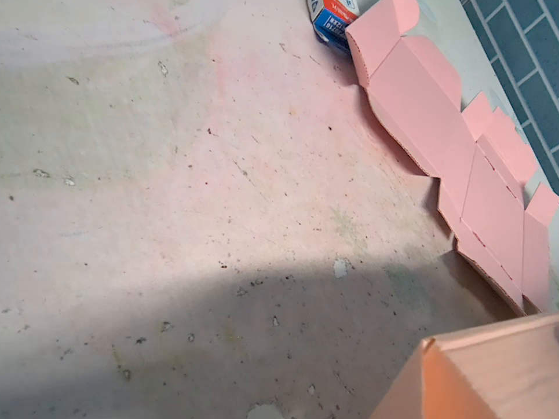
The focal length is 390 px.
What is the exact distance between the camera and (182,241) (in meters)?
0.182

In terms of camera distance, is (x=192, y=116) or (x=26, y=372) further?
(x=192, y=116)

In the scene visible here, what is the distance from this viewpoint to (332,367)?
19.2 cm

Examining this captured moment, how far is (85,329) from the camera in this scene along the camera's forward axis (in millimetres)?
143

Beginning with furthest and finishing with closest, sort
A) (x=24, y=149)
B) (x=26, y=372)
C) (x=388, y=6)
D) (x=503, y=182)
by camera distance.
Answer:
1. (x=503, y=182)
2. (x=388, y=6)
3. (x=24, y=149)
4. (x=26, y=372)

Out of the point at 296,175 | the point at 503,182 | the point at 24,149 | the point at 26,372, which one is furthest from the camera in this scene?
the point at 503,182

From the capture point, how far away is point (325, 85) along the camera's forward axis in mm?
317

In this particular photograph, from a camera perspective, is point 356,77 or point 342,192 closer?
point 342,192

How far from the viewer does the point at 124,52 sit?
0.218m

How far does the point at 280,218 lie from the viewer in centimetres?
22.3

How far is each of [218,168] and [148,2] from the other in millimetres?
97

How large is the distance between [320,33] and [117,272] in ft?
0.832

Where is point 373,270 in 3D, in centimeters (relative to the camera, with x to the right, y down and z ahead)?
(6.2, 3.8, 24.8)

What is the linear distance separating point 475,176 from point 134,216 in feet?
1.206

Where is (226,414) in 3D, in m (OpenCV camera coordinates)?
(-0.022, 0.079, 0.153)

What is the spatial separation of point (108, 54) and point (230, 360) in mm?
148

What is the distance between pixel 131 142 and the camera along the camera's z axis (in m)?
0.194

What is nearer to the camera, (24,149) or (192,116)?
(24,149)

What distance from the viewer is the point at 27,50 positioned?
0.619ft

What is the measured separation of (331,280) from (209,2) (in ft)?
0.597

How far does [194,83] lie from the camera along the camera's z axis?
23.6 centimetres

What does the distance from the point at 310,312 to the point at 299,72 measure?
6.84 inches

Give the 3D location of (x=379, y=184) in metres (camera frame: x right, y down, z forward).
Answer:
(0.077, -0.016, 0.300)
